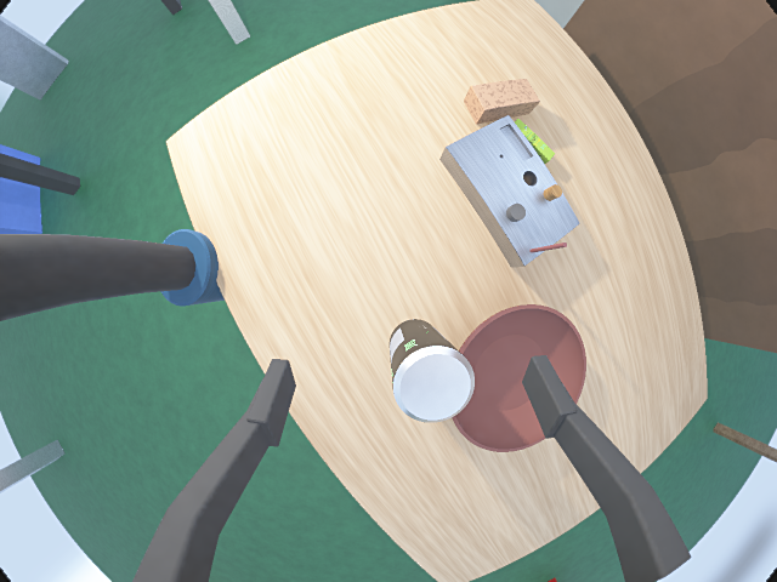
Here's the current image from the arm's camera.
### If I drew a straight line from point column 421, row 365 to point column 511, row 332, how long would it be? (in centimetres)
17.0

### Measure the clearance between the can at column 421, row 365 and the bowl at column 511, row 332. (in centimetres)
0.8

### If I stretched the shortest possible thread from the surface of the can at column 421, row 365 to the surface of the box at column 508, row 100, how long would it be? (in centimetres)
23.6

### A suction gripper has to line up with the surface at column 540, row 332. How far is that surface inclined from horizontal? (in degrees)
34

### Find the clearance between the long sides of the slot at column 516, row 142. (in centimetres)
1.6

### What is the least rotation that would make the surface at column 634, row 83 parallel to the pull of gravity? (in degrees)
0

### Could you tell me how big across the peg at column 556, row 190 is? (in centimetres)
1.4

